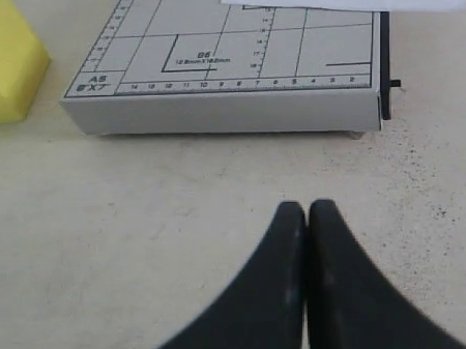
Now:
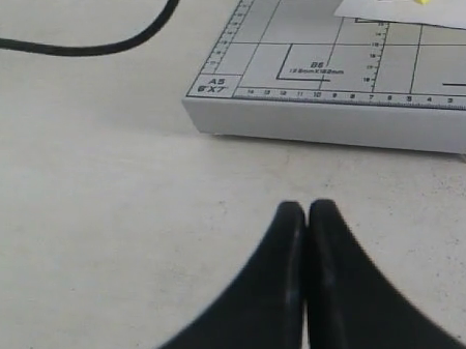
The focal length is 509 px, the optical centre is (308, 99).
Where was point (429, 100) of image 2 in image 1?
[313, 82]
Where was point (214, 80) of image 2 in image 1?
[95, 77]
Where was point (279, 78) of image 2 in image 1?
[164, 70]
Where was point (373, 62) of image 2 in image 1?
[259, 48]
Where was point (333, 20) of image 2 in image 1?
[221, 8]
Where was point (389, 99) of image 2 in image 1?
[275, 84]
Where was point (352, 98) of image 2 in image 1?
[239, 86]
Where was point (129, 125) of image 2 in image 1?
[8, 133]
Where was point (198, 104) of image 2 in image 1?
[78, 104]
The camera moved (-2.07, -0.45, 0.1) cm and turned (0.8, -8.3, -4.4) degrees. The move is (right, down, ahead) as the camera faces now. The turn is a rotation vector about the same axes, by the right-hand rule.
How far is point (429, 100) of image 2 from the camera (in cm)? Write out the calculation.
In image 1: (313, 82)
Lens distortion: small
Corrected for the turn = (313, 82) rotated by (-0.8, 8.3, 4.4) degrees = (388, 92)
Parallax in x = 388 − 429 = -41 px
Pixels from centre = 388 − 308 = 80 px
Depth = (focal length × move right − pixels from centre × move ahead) / parallax = (509 × (-2.07) − 80 × 0.1) / (-41) = (-1053.63 − 8) / (-41) = -1061.63 / (-41) = 25.9 cm
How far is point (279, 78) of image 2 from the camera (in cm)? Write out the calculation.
In image 1: (164, 70)
Lens distortion: small
Corrected for the turn = (164, 70) rotated by (-0.8, 8.3, 4.4) degrees = (243, 70)
Parallax in x = 243 − 279 = -36 px
Pixels from centre = 243 − 308 = -65 px
Depth = (focal length × move right − pixels from centre × move ahead) / parallax = (509 × (-2.07) − (-65) × 0.1) / (-36) = (-1053.63 − (-6.5)) / (-36) = -1047.13 / (-36) = 29.1 cm
